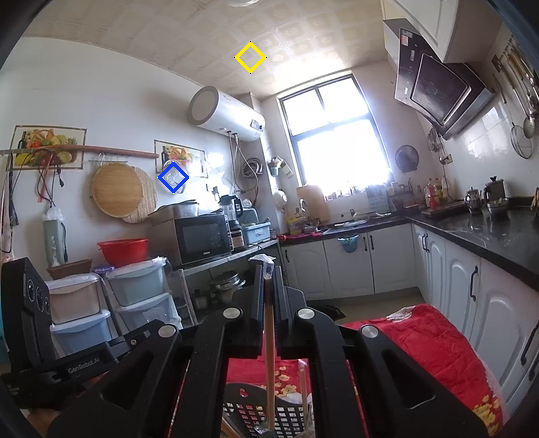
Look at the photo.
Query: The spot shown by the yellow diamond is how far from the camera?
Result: about 169 cm
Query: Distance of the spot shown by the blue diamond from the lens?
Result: about 145 cm
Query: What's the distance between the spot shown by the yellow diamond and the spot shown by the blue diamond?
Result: about 154 cm
